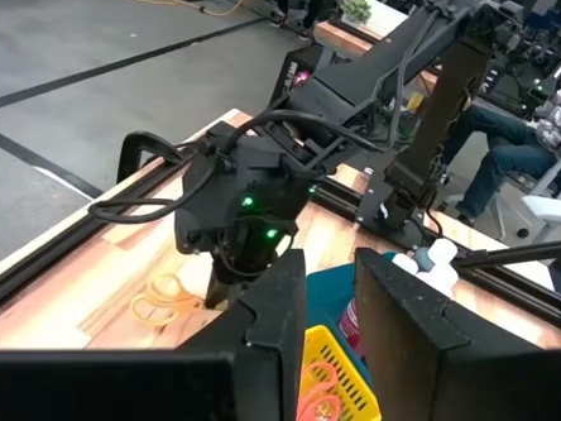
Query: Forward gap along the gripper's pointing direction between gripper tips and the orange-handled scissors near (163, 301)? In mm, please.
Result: approximately 313 mm
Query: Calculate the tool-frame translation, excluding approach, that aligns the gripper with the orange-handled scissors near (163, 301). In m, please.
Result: 0.168 m left / 0.224 m down
